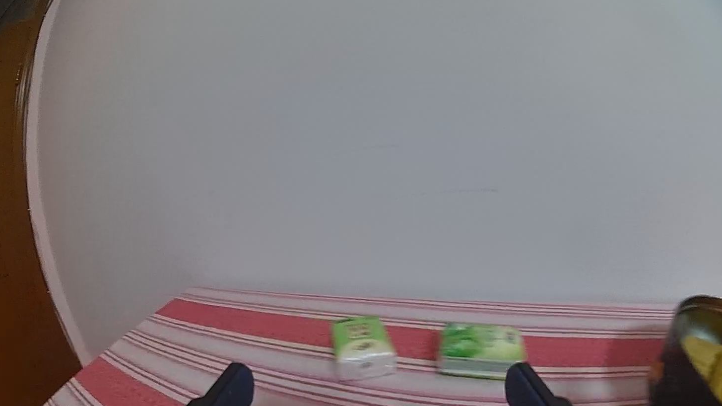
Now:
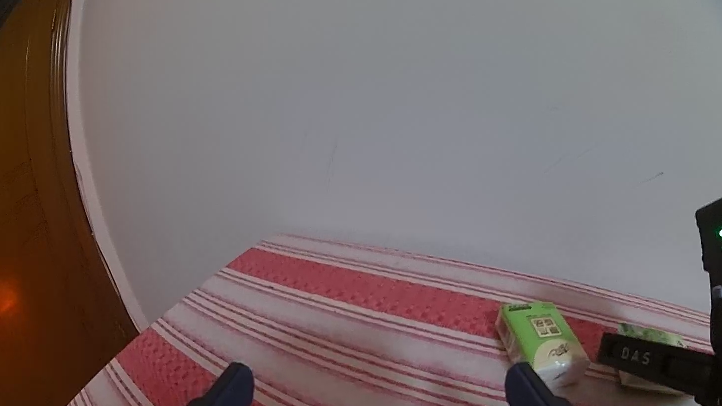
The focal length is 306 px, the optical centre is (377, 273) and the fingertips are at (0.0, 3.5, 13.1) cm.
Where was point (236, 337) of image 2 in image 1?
[186, 369]
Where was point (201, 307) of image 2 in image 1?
[144, 344]
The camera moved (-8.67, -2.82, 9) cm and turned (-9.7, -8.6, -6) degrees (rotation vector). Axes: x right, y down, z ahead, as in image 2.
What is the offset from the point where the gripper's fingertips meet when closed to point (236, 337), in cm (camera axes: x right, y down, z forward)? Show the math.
Same point in image 1: (186, 369)
Lens distortion: too large to triangulate
Estimated depth ≈ 24.7 cm
Right of the camera ≈ -12.5 cm
Down from the camera ≈ 5.6 cm
Offset = (right, down, depth) - fingertips = (-12.5, 5.6, 24.7) - (0.0, 3.5, 13.1) = (-12.5, 2.1, 11.6) cm
Between the fingers? no
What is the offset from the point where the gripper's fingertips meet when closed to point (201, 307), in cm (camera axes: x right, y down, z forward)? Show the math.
Same point in image 1: (144, 344)
Lens distortion: too large to triangulate
Estimated depth ≈ 28.2 cm
Right of the camera ≈ -18.4 cm
Down from the camera ≈ 3.6 cm
Offset = (right, down, depth) - fingertips = (-18.4, 3.6, 28.2) - (0.0, 3.5, 13.1) = (-18.4, 0.1, 15.1) cm
Between the fingers? no
